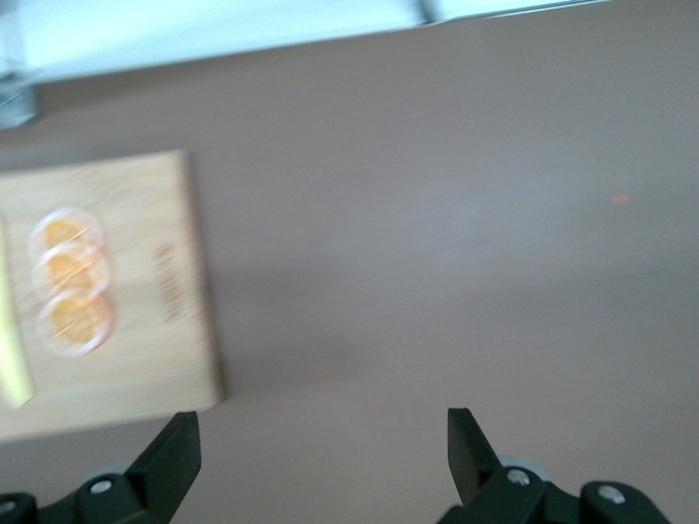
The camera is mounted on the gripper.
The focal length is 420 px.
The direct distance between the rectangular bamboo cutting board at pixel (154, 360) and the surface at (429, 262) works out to 27 cm.
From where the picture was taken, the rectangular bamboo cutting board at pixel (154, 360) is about 39 cm away.
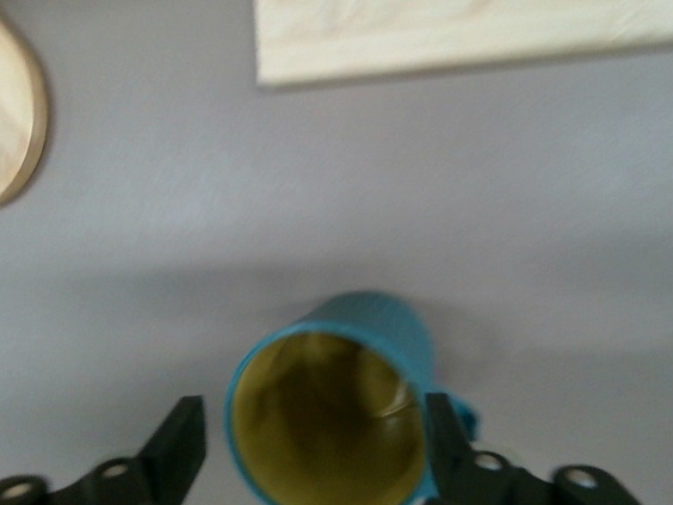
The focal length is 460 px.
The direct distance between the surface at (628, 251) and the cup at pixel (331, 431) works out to 18 cm.
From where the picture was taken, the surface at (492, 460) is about 11 cm away.
